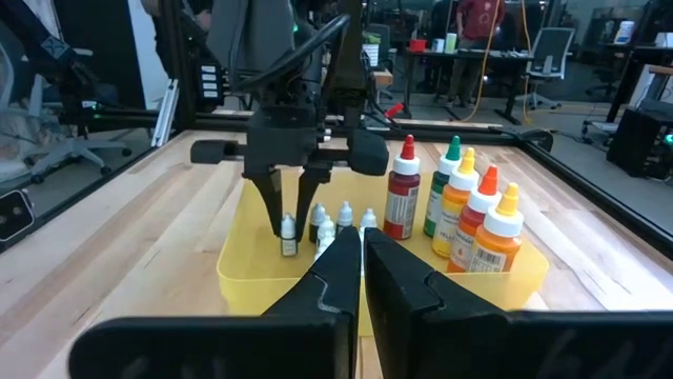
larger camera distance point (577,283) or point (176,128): point (176,128)
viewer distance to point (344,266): 7.8 cm
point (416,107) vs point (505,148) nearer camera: point (505,148)
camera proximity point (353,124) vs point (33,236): point (33,236)
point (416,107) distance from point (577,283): 451.0 cm
